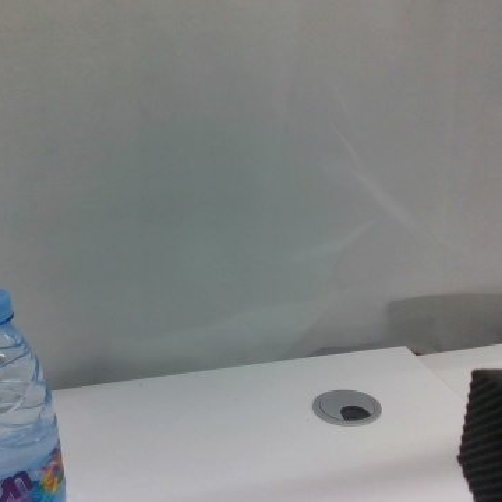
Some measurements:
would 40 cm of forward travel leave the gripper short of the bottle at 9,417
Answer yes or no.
No.
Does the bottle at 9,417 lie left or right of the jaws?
left
